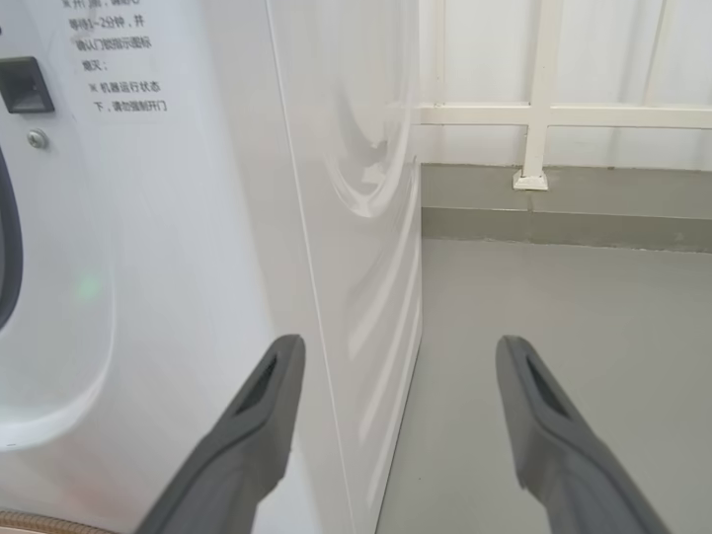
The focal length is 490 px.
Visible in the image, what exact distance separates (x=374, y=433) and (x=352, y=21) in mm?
352

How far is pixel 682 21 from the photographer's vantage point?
3.211 ft

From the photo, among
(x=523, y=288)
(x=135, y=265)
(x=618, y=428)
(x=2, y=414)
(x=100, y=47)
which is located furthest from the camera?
(x=523, y=288)

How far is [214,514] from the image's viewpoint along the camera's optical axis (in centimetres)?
6.5

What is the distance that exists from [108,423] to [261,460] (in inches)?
10.62

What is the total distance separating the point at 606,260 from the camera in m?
0.96

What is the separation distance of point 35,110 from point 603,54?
113.7 centimetres

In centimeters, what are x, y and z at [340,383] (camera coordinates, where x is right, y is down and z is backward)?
(-1.1, 8.3, -33.6)

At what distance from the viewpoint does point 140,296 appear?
0.24m

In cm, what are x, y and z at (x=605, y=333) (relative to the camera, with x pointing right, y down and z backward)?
(41.9, 11.1, -77.9)

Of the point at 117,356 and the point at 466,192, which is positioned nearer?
the point at 117,356

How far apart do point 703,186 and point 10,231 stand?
48.97 inches

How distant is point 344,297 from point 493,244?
790mm

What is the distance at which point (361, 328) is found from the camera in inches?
15.48

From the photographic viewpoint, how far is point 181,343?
246 millimetres

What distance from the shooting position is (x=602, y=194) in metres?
1.04

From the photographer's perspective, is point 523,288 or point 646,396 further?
point 523,288

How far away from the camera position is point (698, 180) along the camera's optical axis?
1072 mm

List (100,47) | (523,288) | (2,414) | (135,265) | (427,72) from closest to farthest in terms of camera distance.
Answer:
(100,47) < (135,265) < (2,414) < (523,288) < (427,72)

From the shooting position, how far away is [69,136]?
22.3 centimetres

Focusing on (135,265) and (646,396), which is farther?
(646,396)

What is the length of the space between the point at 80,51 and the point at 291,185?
9.5 cm

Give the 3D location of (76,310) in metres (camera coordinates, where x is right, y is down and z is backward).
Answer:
(-0.159, 0.025, -0.283)
